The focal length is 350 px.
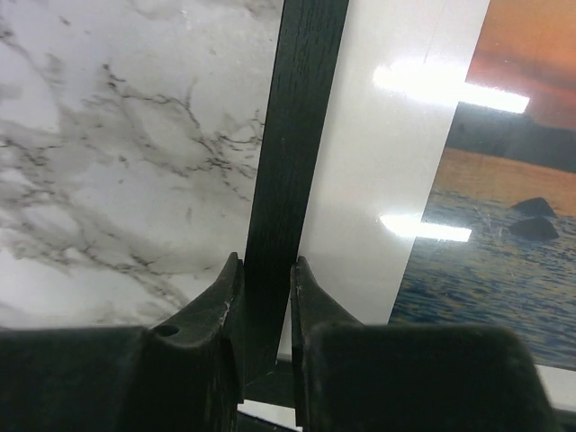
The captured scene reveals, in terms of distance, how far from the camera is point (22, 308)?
277 millimetres

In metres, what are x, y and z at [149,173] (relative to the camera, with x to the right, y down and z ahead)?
(-0.088, -0.028, 0.219)

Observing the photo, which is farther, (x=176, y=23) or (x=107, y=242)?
(x=107, y=242)

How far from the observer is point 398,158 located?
0.16m

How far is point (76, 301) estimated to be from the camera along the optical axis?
0.865 feet

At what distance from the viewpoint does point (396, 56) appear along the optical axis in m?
0.14

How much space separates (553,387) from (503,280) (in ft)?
0.23

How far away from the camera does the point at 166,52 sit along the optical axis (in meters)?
0.20

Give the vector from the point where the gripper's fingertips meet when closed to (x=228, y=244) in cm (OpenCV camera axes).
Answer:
(-3.4, -0.3, 7.5)

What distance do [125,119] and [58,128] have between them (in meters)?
0.05

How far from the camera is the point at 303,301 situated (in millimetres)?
95

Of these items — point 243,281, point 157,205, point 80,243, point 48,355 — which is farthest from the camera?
point 80,243

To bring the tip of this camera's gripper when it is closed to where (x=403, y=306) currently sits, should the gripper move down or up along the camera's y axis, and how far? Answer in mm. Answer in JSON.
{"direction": "down", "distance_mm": 25}

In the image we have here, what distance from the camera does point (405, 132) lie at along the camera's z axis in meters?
0.15

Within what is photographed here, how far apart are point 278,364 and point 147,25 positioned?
0.19 m

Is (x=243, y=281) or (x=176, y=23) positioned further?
(x=176, y=23)

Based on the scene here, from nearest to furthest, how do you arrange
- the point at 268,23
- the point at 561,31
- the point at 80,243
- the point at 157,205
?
the point at 561,31
the point at 268,23
the point at 157,205
the point at 80,243

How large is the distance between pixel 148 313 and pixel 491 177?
23.2cm

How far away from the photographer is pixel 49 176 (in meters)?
0.23

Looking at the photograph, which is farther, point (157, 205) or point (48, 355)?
point (157, 205)

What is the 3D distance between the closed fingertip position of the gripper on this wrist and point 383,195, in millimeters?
58

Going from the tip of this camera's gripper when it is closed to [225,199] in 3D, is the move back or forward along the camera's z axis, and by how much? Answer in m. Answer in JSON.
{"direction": "forward", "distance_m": 0.066}

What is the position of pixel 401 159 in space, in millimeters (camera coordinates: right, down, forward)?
(49, -26, 157)

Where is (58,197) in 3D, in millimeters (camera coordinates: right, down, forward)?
(-159, -14, 238)

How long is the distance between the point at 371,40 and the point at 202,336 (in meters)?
0.13

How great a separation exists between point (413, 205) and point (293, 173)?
0.06 meters

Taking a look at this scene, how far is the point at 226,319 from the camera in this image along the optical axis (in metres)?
0.09
